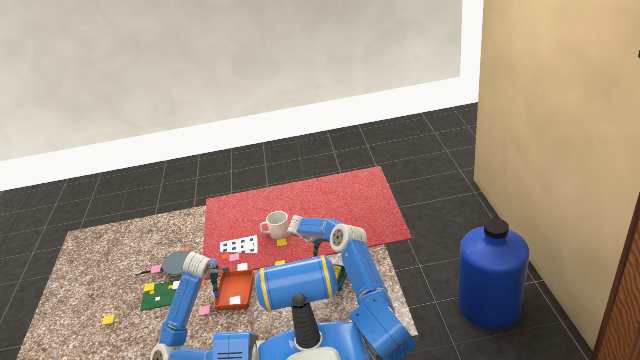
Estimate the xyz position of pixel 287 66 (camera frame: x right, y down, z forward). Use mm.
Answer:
(-316, -1103, 4956)

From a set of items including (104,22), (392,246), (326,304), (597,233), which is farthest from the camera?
(104,22)

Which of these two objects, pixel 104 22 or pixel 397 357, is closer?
pixel 397 357

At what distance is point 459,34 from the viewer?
5.024m

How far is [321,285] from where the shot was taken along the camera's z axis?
1.311m

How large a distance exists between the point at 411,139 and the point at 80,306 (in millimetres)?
3015

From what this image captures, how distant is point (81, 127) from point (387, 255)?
12.900 feet

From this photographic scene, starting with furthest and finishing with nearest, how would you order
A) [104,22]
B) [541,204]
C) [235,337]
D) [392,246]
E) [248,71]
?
[248,71], [104,22], [392,246], [541,204], [235,337]

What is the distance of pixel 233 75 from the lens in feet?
16.172

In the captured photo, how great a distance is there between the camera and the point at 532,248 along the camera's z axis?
10.017 feet

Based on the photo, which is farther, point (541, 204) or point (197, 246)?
point (541, 204)

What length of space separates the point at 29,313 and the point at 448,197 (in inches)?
116.07

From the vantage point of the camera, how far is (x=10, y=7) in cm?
431.3

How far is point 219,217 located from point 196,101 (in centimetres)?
273.0

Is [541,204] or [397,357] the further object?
[541,204]

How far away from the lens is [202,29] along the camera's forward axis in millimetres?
4642

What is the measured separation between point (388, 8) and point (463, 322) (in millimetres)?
3095

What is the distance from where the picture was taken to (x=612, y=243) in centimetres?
223.6

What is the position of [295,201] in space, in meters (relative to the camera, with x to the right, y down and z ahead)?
(-0.125, 0.109, 2.596)

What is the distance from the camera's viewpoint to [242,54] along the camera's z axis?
482.6 centimetres

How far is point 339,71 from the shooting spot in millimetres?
5062

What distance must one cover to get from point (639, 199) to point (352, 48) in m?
3.450

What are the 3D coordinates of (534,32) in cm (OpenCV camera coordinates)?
(107.4, -73.9, 255.5)
